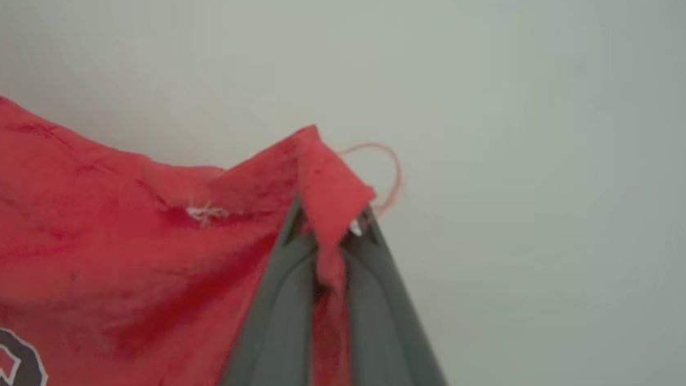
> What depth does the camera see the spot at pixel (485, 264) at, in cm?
36.0 cm
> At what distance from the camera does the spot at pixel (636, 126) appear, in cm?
32.4 cm
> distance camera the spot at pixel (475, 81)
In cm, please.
33.3 cm
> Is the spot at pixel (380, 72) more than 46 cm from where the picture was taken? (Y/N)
N
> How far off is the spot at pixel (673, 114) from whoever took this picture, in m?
0.315 m
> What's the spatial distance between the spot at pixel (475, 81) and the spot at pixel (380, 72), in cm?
8.0 cm
